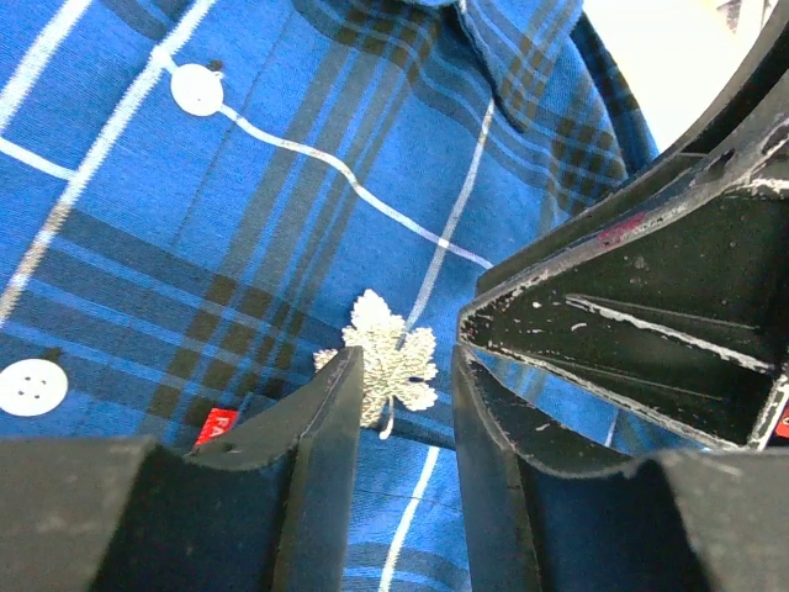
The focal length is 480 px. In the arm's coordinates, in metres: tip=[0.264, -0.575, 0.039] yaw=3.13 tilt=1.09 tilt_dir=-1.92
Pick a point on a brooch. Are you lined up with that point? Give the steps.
Brooch: pixel (388, 358)
Spot straight below the gripper: (391, 358)
Offset right in the picture ≈ -0.001 m
Offset up in the picture ≈ 0.000 m
Picture right, in the arm's axes = (cos(yaw), sin(yaw)) = (cos(3.13), sin(3.13)) = (-1.000, 0.012)
Picture up, in the arm's axes = (-sin(yaw), cos(yaw)) = (-0.012, -1.000)
Move = offset right × picture right + offset up × picture up = -0.001 × (-1.000, 0.012) + 0.000 × (-0.012, -1.000) = (0.001, 0.000) m
Target = tip + move = (0.264, -0.575) + (0.001, 0.000) = (0.265, -0.575) m
Distance to move = √(0.001² + 0.000²) = 0.001 m
Lined up (within 0.02 m)? 0.001 < 0.02, so yes
